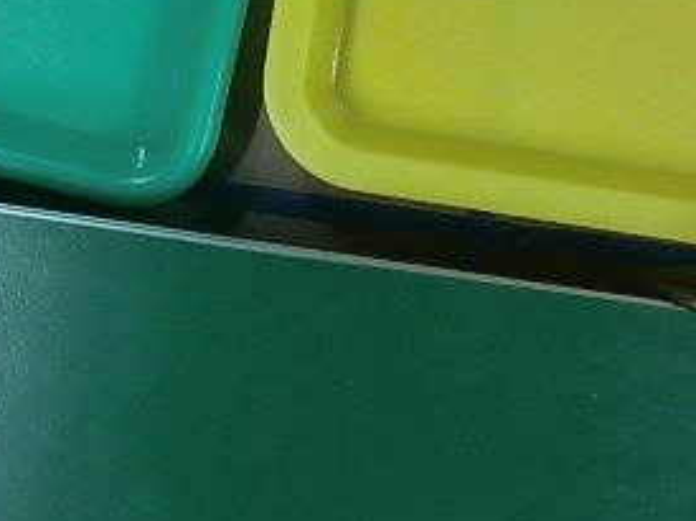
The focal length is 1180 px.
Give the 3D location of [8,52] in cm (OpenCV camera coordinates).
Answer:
(-12.3, -7.6, 42.5)

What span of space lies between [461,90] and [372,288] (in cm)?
9.8

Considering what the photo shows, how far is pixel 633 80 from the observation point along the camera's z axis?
0.43 m

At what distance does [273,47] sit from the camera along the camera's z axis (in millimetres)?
400

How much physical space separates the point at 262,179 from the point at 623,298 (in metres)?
0.14

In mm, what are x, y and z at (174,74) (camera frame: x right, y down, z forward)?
(-62, -67, 422)

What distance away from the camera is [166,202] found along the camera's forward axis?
0.43 meters

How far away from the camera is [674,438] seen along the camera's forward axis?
376mm

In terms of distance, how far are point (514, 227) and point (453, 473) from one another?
4.11 inches

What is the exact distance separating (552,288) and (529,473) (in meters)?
0.06

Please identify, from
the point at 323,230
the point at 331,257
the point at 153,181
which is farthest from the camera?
the point at 323,230

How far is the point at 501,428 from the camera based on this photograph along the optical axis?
1.231 feet

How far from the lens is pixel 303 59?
1.319 feet

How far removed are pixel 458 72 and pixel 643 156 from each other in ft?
0.25

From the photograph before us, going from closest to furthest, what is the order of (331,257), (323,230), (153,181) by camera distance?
(331,257), (153,181), (323,230)

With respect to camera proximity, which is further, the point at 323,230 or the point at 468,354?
the point at 323,230

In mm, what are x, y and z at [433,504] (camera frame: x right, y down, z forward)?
(27, 77, 378)

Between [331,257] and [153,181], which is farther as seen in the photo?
[153,181]

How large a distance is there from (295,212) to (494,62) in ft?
0.30

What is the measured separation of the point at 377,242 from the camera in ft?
1.44

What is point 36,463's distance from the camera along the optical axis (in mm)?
375

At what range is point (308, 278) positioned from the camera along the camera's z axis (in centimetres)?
36.9
